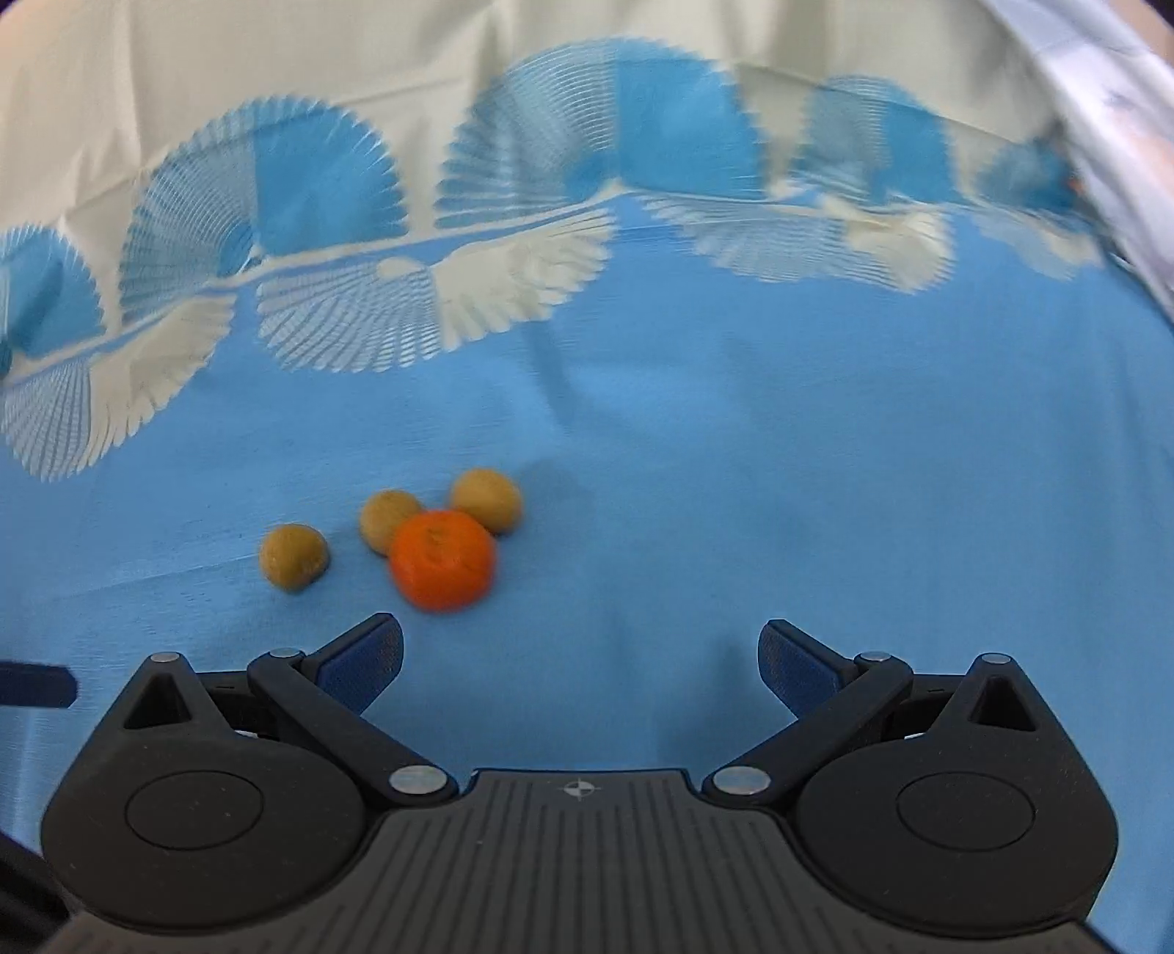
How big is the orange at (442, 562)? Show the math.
Real size ≈ 3.4 cm
Edges: (442, 511), (442, 611)
Size in pixels = 611 - 511 = 100 px
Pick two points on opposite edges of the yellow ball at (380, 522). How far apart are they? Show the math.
Real size ≈ 2.5 cm
Edges: (365, 542), (406, 491)
Size in pixels = √((406 - 365)² + (542 - 491)²) = 65 px
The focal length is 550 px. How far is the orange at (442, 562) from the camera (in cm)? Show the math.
Distance from the camera = focal length × real size / size in pixels = 550 × 3.4 / 100 = 18.7 cm
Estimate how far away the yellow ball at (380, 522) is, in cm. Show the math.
Distance from the camera = focal length × real size / size in pixels = 550 × 2.5 / 65 = 21.2 cm
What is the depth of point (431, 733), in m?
0.154
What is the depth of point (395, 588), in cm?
19.2
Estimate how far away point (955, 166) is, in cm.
41.4
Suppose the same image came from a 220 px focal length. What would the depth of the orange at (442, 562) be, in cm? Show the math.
Distance from the camera = focal length × real size / size in pixels = 220 × 3.4 / 100 = 7.5 cm
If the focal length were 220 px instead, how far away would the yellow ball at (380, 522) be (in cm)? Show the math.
Distance from the camera = focal length × real size / size in pixels = 220 × 2.5 / 65 = 8.5 cm
